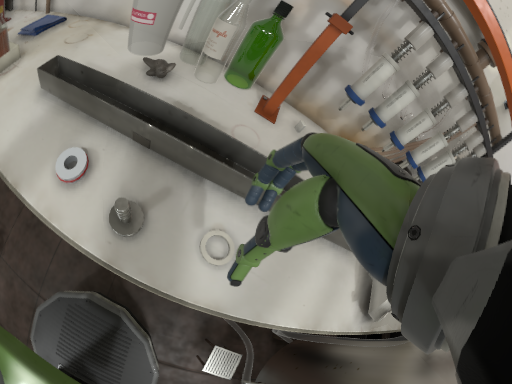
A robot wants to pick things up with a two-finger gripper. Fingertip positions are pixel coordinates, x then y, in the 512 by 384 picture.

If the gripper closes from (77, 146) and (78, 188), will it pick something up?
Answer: Yes

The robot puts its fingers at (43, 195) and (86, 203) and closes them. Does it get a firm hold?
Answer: No

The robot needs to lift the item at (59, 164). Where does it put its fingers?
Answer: [[52, 181], [93, 154]]

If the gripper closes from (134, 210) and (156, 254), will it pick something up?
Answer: No

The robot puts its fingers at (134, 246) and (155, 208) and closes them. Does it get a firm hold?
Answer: No

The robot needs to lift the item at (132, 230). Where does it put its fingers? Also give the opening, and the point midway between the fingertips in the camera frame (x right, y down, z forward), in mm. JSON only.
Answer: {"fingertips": [[113, 233], [137, 197]], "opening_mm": 56, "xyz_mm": [-159, 28, 200]}

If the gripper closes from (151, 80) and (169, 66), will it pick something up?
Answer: Yes

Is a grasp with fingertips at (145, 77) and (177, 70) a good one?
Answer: Yes

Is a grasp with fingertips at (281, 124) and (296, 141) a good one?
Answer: No

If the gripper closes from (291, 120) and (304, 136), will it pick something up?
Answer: Yes

